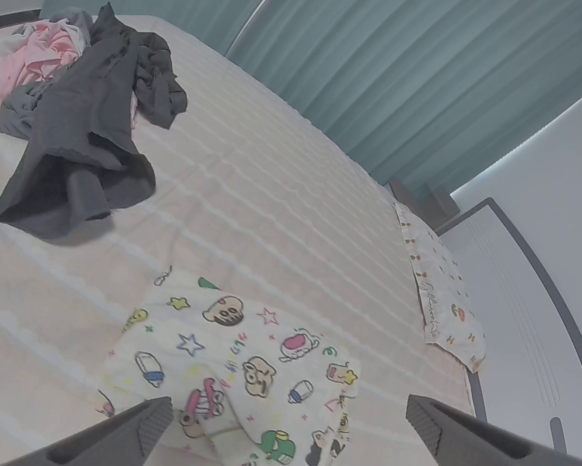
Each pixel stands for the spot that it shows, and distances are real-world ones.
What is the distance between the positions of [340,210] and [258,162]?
295 mm

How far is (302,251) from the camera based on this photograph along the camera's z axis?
1.659 ft

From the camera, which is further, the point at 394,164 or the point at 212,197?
the point at 394,164

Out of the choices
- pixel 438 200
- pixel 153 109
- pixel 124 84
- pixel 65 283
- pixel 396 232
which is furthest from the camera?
pixel 438 200

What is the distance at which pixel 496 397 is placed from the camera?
639mm

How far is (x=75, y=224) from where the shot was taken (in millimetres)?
218

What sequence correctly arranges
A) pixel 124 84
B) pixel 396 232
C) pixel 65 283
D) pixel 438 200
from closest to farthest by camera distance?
pixel 65 283
pixel 124 84
pixel 396 232
pixel 438 200

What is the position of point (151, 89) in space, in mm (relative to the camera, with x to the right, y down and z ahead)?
(-272, -296, 436)

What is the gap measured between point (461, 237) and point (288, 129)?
1.12m

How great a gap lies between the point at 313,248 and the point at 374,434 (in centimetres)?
38.4

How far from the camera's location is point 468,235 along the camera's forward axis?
4.118ft

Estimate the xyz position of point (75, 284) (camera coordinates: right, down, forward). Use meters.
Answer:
(-0.232, 0.046, 0.213)

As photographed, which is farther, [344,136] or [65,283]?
[344,136]

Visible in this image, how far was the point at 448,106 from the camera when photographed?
1.31 metres

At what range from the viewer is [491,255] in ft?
3.47

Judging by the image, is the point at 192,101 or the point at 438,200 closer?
the point at 192,101

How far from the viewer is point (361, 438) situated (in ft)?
1.02

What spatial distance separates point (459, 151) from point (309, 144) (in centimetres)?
115.8

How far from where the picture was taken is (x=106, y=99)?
31.2cm

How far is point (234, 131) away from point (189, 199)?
32.9 cm

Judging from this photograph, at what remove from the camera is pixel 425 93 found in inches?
51.47

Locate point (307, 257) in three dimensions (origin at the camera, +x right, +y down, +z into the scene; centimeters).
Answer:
(3.3, 4.9, 50.6)

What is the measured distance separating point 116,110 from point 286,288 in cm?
39.9
